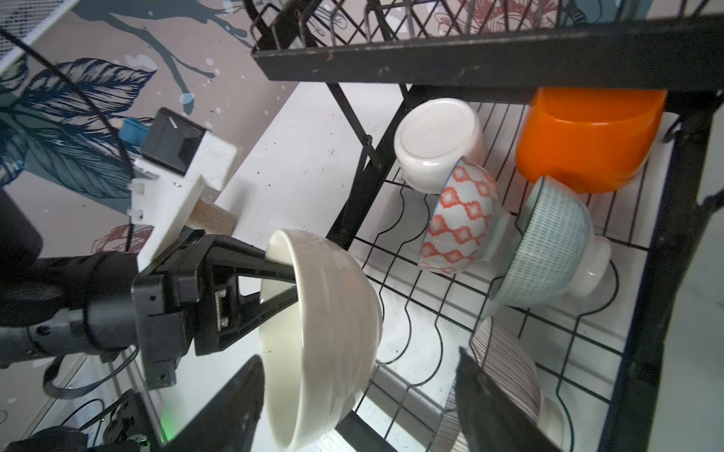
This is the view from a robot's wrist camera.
Suppose the orange bowl at (589,130) gets bumped rightward in the photo. Does that move it toward the centre?

No.

If the orange bowl at (589,130) had to be moved to sit on the centre marker, should it go right or left?

Left.

